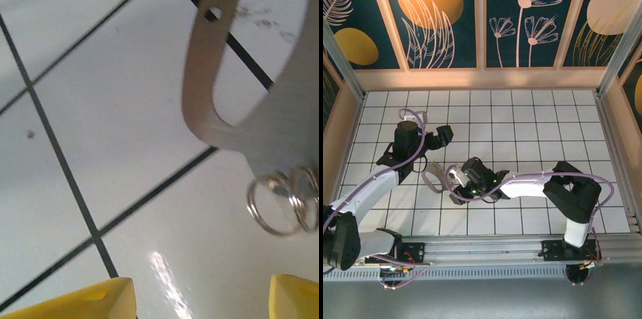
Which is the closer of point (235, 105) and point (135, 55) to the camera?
point (235, 105)

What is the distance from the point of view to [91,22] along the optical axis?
19.6 cm

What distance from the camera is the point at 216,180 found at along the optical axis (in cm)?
14.0

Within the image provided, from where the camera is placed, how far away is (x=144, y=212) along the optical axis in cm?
15.1

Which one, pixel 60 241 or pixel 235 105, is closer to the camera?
pixel 235 105

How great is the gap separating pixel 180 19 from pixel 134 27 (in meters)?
0.026

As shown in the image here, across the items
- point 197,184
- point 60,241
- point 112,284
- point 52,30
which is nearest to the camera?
point 112,284

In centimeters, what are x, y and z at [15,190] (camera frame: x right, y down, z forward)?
(-7.5, 1.7, 18.9)

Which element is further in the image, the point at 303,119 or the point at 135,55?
the point at 135,55

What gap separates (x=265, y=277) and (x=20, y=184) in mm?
133

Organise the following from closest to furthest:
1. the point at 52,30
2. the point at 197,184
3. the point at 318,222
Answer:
1. the point at 318,222
2. the point at 197,184
3. the point at 52,30

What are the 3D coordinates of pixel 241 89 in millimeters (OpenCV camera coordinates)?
(35, -30, 145)

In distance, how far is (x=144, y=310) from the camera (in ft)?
0.459

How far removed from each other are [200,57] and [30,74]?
0.106 meters

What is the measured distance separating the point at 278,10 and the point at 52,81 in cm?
12.3

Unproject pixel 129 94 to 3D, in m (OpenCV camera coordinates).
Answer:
(-0.014, -0.032, 0.171)

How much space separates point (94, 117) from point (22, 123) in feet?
0.162

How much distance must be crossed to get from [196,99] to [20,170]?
0.103m

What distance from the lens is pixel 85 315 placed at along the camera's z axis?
0.234ft

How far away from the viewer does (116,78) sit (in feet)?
0.582

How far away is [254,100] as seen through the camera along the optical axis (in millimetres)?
141

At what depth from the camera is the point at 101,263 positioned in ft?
0.507

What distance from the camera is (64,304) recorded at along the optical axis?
7.6cm
